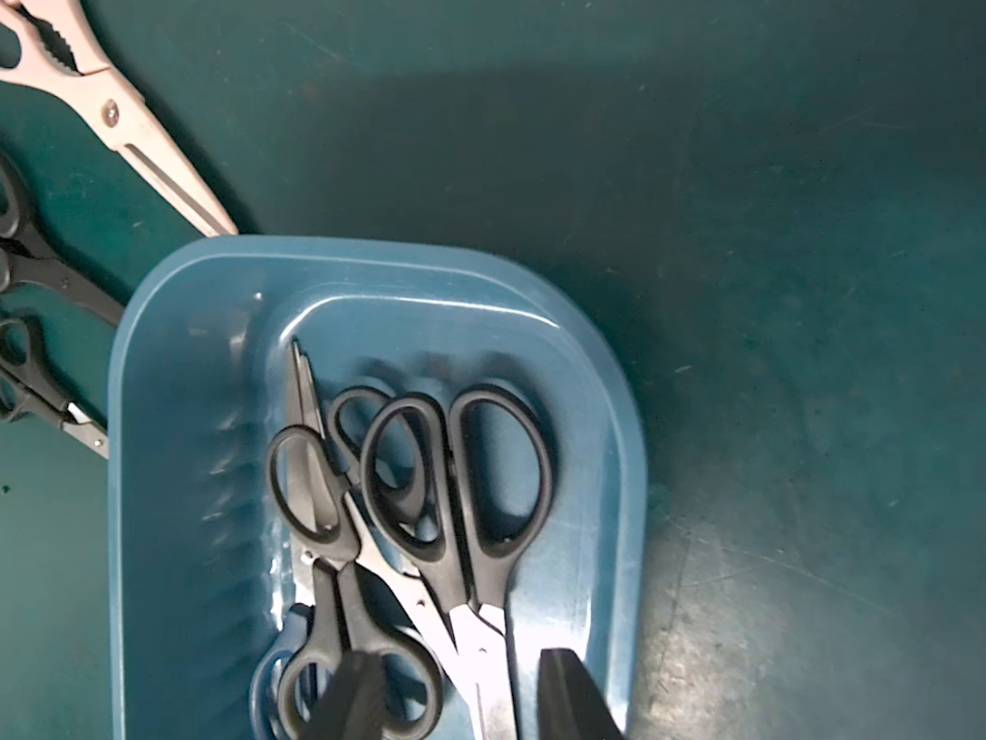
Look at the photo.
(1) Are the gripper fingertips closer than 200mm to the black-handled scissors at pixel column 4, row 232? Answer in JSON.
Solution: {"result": false}
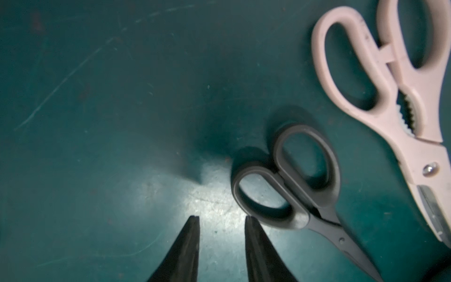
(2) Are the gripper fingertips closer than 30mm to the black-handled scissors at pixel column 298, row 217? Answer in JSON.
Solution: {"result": false}
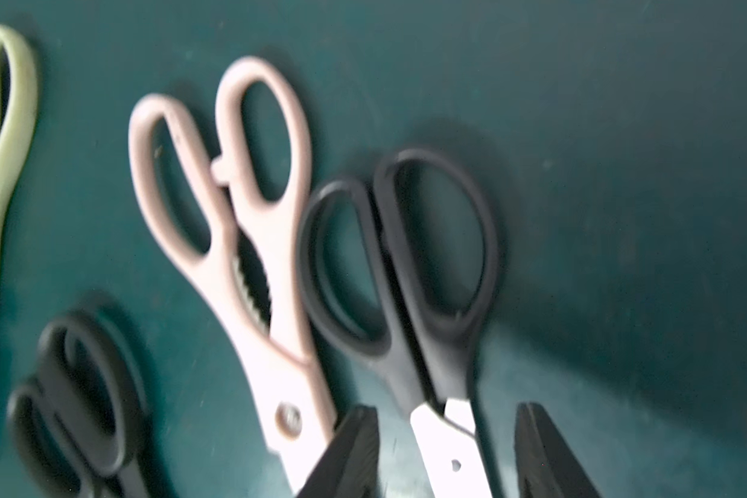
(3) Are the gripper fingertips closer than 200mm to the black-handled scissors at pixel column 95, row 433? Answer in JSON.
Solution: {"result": true}
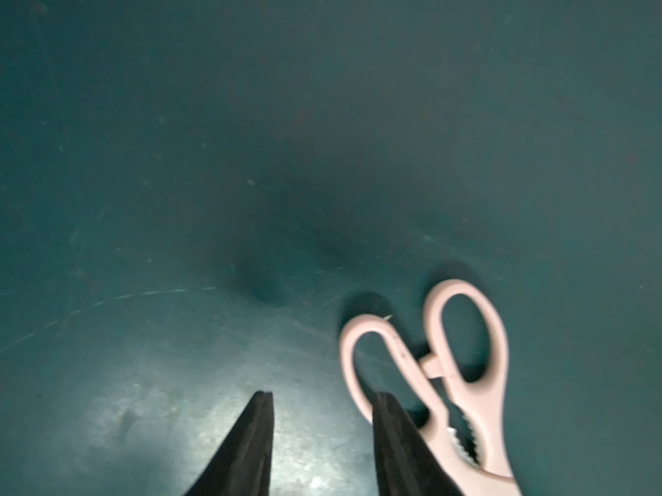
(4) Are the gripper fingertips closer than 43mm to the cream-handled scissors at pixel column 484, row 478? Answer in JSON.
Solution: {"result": false}
